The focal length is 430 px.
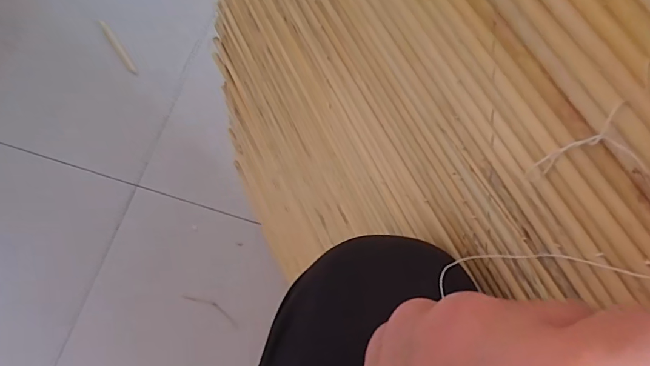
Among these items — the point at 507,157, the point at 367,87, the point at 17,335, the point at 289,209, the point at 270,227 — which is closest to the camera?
the point at 507,157

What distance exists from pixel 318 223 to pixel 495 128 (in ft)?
0.858

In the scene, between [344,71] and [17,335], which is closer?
[344,71]

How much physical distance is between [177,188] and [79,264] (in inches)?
26.79

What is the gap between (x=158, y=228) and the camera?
0.643m

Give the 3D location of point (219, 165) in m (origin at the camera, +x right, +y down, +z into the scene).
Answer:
(-0.171, -0.029, 0.702)

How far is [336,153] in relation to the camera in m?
0.366

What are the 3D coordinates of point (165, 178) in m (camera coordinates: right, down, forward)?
(-0.250, -0.007, 0.681)

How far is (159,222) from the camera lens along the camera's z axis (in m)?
0.647

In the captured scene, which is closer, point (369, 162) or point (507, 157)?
point (507, 157)

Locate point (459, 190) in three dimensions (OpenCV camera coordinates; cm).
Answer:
(7.8, 0.4, 25.1)

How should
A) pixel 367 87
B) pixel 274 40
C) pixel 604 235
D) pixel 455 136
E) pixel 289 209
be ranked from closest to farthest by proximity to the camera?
pixel 604 235 < pixel 455 136 < pixel 367 87 < pixel 274 40 < pixel 289 209

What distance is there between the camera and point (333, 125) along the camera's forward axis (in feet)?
1.172

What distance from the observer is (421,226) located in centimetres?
29.1

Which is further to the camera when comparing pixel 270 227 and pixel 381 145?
pixel 270 227

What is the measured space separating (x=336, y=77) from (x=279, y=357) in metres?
0.205

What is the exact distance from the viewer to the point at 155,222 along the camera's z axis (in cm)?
64.5

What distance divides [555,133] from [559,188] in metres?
0.026

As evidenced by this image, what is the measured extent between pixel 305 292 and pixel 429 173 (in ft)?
0.345

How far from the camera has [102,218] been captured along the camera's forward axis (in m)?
1.179

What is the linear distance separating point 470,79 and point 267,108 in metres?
0.299

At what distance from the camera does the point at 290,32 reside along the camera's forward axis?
380 millimetres

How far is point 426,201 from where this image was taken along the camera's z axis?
27.9 cm
